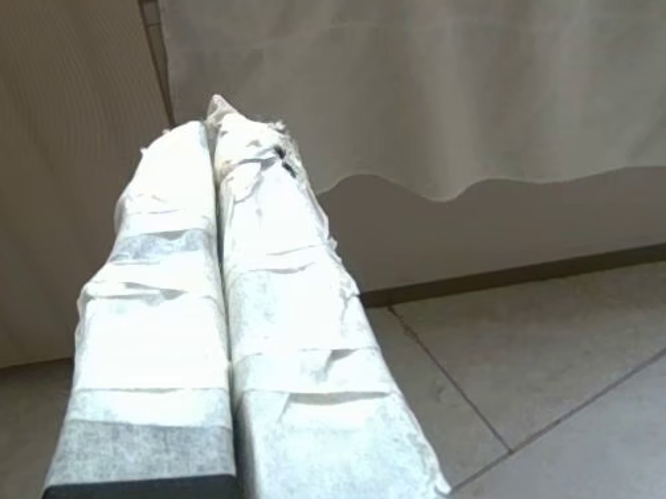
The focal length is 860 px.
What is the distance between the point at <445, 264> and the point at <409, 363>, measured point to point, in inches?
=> Approximately 3.7 in.
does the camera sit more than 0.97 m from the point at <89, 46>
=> No.
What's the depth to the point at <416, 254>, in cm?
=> Approximately 67.6 cm.
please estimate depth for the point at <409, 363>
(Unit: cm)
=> Approximately 73.8 cm.
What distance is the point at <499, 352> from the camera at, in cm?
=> Approximately 74.1 cm.
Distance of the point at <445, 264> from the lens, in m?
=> Approximately 0.698 m.
